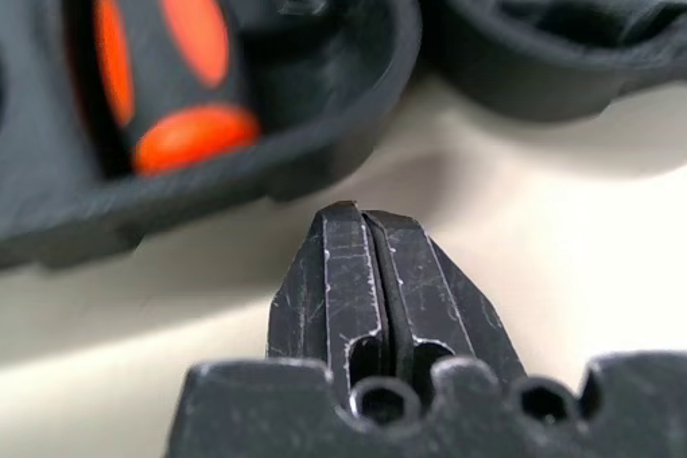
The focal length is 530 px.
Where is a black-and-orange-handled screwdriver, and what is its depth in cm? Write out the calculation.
Position in the image: (166, 47)
Edge pixels: (96, 36), (220, 5)
Apparent size = sqrt((220 - 96)**2 + (36 - 5)**2) = 128 px
Actual size ~ 2.6 cm
Distance = focal length * actual size / apparent size = 530 * 2.6 / 128 = 10.8 cm
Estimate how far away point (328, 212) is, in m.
0.09
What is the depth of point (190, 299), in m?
0.10
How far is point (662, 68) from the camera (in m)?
0.11
